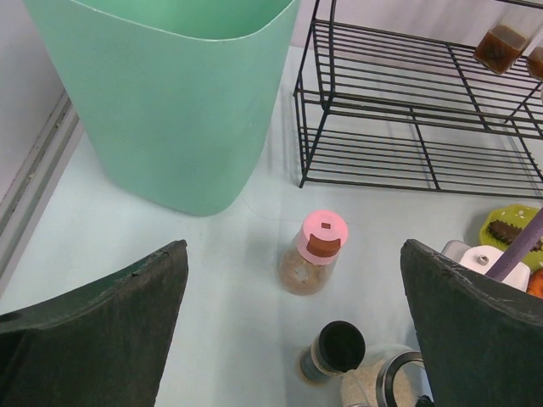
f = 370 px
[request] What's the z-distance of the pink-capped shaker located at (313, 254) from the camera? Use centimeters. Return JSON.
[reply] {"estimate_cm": 36.1}
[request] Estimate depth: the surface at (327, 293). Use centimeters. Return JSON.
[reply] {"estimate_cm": 43.6}
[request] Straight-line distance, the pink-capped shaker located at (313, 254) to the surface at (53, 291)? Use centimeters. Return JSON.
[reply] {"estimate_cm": 27.5}
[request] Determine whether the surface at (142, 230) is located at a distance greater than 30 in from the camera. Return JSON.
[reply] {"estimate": false}
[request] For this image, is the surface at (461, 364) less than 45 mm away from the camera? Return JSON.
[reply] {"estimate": false}
